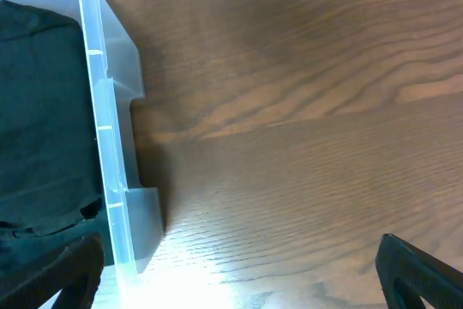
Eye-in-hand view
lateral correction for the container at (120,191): Left
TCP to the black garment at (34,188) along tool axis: 12.8 cm
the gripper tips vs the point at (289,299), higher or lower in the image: Higher
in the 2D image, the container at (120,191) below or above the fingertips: Above
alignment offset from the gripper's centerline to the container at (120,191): Left: 7.9 cm, then down: 2.9 cm
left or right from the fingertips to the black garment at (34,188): Left
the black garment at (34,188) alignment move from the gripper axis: Left: 17.5 cm, then down: 5.3 cm
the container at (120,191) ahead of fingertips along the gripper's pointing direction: 8.4 cm
